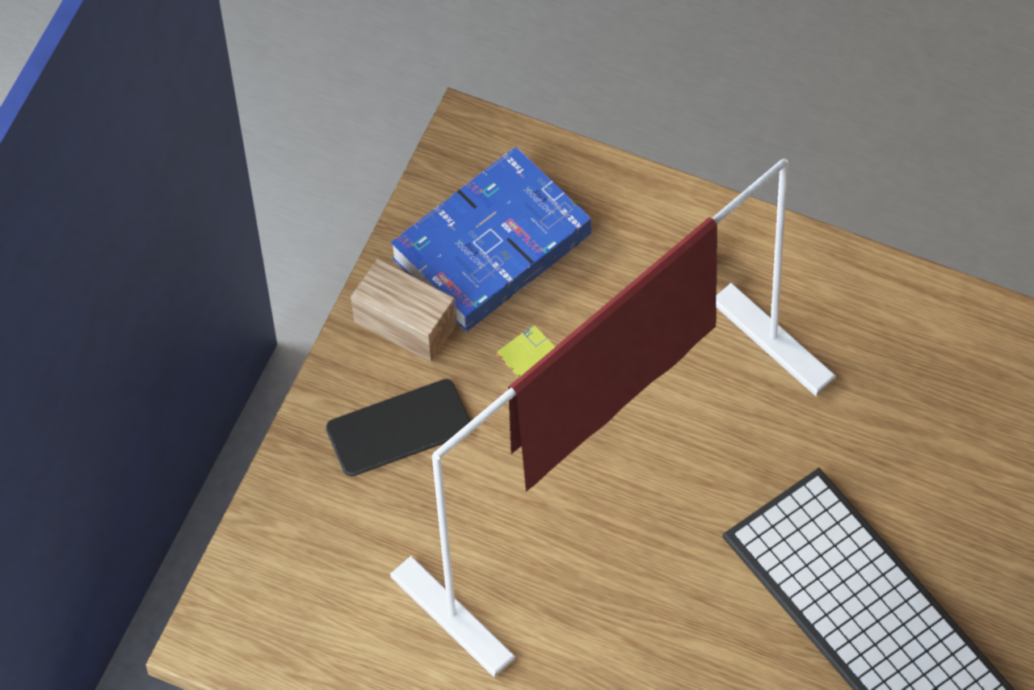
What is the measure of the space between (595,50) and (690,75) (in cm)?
13.7

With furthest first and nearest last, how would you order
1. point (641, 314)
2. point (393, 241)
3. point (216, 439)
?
1. point (216, 439)
2. point (393, 241)
3. point (641, 314)

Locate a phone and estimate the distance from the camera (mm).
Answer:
(397,427), 4268 mm

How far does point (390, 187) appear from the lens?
539.6cm

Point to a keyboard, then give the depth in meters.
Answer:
(855, 595), 4.153 meters

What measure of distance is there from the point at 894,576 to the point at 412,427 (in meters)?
0.542

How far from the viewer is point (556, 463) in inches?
159.47

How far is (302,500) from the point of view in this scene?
423.9 cm

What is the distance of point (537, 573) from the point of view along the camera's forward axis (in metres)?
4.190

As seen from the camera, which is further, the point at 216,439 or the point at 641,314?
the point at 216,439

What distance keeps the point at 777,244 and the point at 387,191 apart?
135.3 cm

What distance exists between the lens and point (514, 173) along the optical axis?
172.58 inches

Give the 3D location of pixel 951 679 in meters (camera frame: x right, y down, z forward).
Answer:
(0.449, 0.346, 4.104)

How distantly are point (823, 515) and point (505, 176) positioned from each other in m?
0.531

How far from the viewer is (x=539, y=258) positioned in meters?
4.332

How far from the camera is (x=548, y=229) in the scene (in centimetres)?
434.9

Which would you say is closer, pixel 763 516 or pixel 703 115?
pixel 763 516

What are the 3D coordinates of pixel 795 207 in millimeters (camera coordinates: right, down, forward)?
(376, -186, 5364)

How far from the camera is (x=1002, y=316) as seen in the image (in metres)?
4.322
